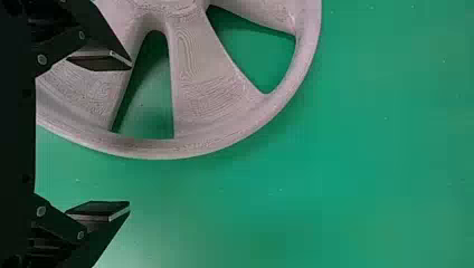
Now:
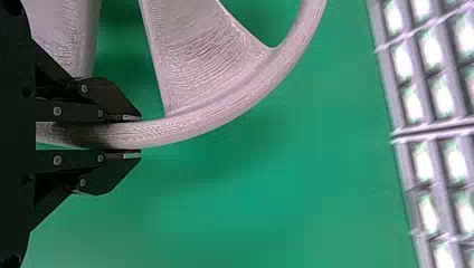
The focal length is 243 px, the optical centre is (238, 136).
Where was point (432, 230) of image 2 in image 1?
out of view
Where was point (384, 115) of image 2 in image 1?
out of view
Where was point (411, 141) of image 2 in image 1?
out of view
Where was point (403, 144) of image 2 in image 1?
out of view
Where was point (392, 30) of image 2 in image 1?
out of view
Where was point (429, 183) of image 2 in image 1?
out of view
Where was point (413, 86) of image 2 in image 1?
out of view
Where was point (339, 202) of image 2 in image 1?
[415, 184]
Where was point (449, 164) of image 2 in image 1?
out of view
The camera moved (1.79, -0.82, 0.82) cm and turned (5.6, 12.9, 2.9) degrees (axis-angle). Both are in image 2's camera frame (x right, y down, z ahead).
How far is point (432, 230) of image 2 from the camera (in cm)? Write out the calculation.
Same point in image 1: out of view, so can't triangulate
Estimated depth ≈ 38.4 cm
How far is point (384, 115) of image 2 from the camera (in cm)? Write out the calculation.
Same point in image 1: out of view, so can't triangulate
Estimated depth ≈ 42.6 cm
